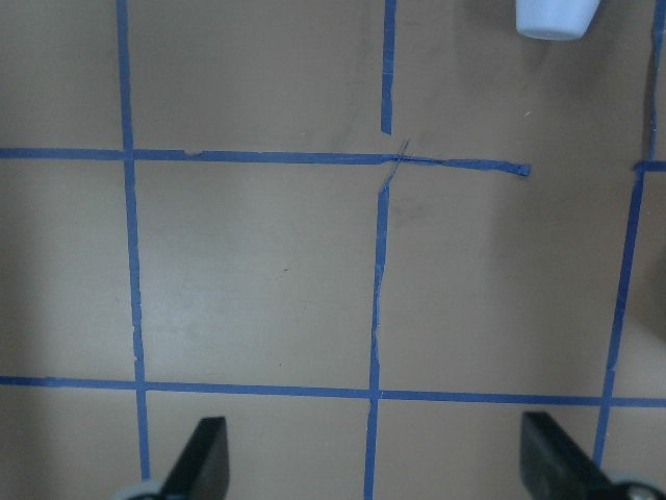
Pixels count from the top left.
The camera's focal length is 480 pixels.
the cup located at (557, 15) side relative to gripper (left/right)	right
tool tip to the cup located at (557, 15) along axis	24.4 cm
